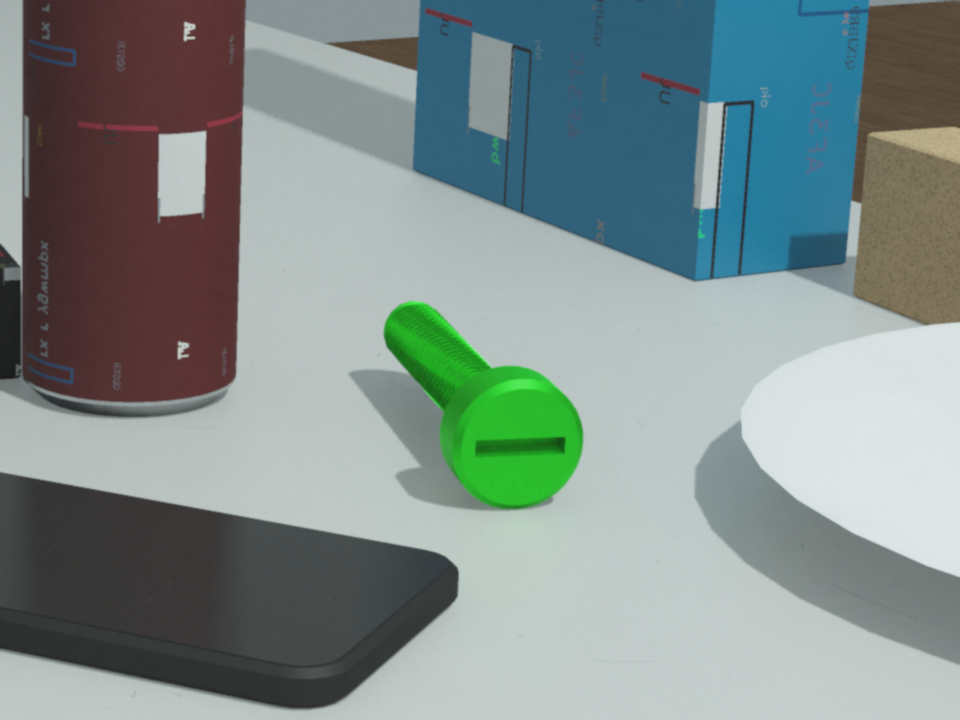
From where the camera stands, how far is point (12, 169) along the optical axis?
906 mm

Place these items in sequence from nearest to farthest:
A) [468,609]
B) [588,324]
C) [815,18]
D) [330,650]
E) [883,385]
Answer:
[330,650], [468,609], [883,385], [588,324], [815,18]

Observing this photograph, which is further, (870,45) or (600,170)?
(870,45)

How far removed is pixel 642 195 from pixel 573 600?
29.5 cm

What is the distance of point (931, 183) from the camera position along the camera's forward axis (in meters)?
0.760

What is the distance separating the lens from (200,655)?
0.490 meters

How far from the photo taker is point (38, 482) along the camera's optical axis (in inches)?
22.60

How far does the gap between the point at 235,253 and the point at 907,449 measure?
16.9 cm

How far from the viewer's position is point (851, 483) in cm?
58.5

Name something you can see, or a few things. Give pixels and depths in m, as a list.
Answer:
- bolt (489,413): 0.587 m

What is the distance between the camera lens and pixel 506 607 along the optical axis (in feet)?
1.772

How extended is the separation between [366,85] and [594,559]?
547mm

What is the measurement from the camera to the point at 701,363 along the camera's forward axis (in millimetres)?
719

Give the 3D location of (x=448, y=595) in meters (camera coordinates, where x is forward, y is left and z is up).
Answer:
(0.534, 0.006, -0.047)

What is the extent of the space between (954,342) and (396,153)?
32.0 centimetres

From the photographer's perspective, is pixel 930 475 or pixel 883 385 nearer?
pixel 930 475

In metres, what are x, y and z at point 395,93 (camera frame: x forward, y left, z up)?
(1.075, 0.034, 0.107)

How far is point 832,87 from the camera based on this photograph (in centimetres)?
81.2
